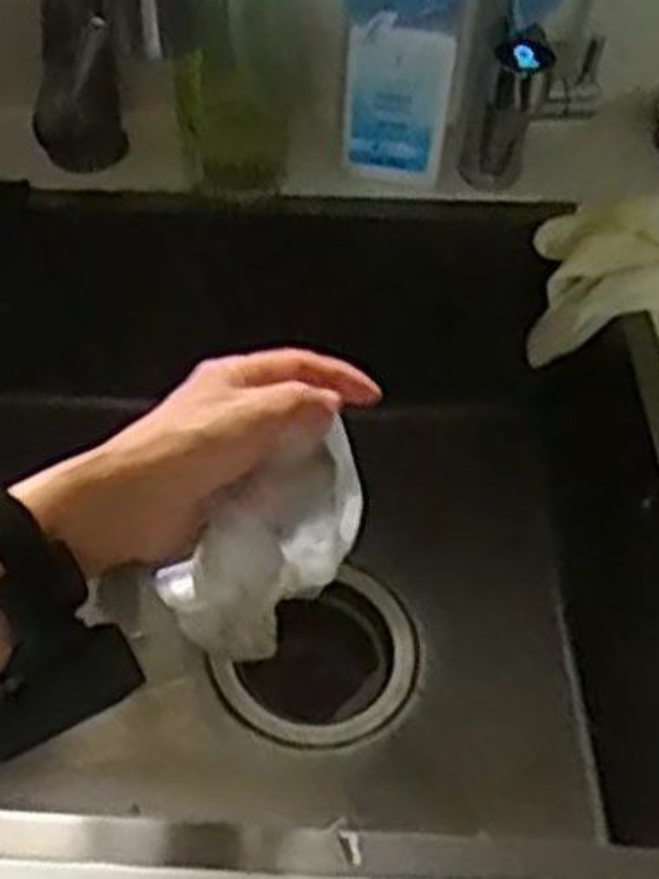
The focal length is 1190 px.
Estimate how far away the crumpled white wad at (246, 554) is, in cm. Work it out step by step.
Opposite edges: (353, 454), (184, 638)
Physical size ≈ 12.6 cm
Size in pixels = √((353 - 184)² + (638 - 454)²) = 250 px
Depth = focal length · physical size / size in pixels = 1190 · 12.6 / 250 = 60.0 cm
